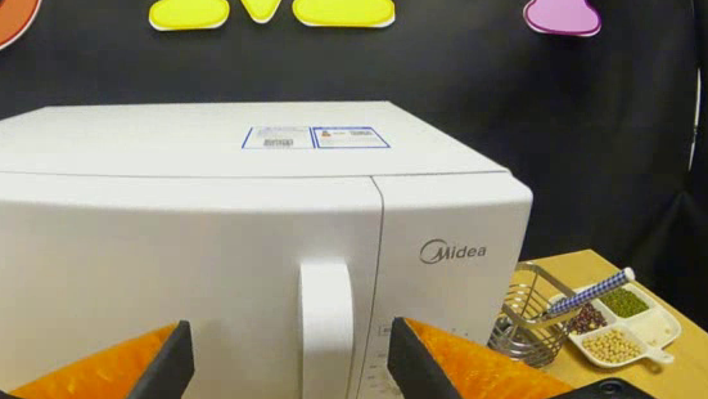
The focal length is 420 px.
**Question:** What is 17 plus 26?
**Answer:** 43

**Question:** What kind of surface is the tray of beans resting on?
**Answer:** A light wooden tabletop

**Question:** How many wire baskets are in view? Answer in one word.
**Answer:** One

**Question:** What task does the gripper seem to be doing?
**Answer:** Reaching for the microwave's door handle

**Question:** nearer the camera? pixel (501, 25) or the microwave near (149, 259)
**Answer:** The microwave near (149, 259)

